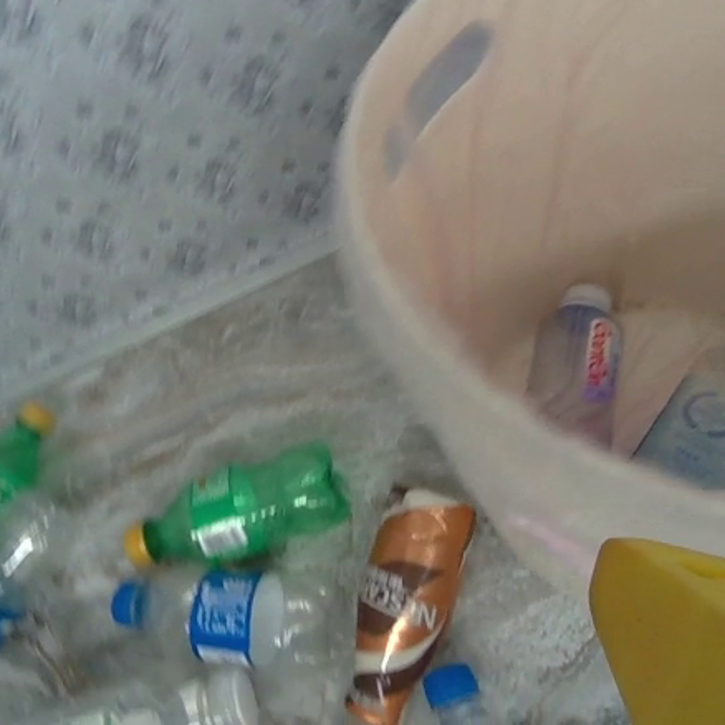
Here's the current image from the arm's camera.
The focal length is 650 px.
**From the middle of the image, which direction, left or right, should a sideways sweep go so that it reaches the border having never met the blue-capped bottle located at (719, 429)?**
Left.

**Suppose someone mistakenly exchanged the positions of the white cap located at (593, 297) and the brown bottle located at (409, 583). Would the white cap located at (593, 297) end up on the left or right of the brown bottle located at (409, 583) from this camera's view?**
Left.

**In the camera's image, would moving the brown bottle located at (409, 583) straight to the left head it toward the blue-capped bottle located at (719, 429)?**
No.

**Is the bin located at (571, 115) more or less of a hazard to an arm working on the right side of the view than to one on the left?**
More.

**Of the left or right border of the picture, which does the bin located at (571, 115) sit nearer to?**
Right.

